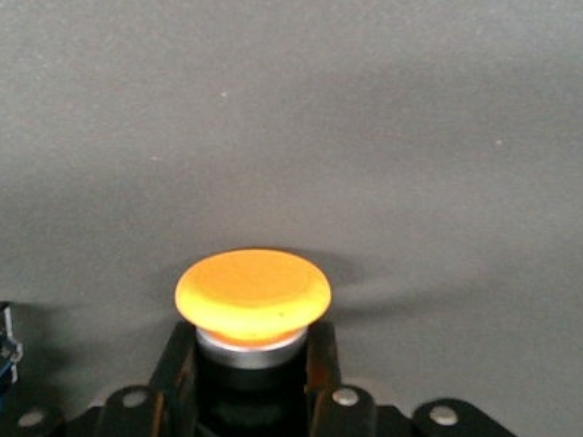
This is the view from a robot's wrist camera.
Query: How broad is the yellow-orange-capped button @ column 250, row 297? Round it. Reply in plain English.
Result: In reality, the yellow-orange-capped button @ column 250, row 297 is 4 centimetres wide.
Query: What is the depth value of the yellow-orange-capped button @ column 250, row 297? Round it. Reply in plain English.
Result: Looking through the camera, the yellow-orange-capped button @ column 250, row 297 is about 14 centimetres away.
